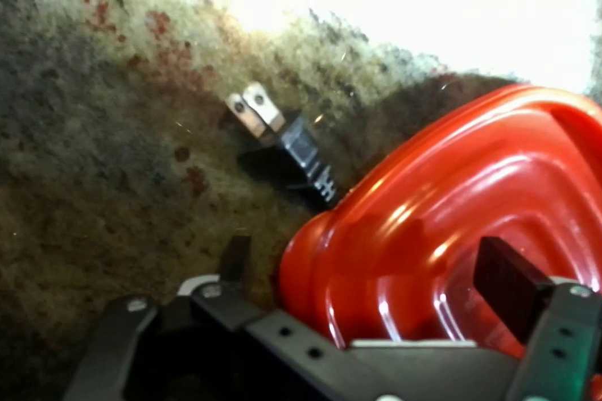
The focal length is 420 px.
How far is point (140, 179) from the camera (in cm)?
15.2
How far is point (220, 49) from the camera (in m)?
0.154
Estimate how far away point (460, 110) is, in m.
0.162
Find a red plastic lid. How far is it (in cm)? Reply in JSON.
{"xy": [519, 171], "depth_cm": 17.0}
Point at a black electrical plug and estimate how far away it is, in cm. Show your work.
Pixel: (281, 158)
Edge pixels: (230, 110), (335, 185)
Apparent size = √((335 - 230)² + (185 - 110)²) = 129 px
Physical size ≈ 4.6 cm
Distance = focal length × physical size / apparent size = 420 × 4.6 / 129 = 15.0 cm
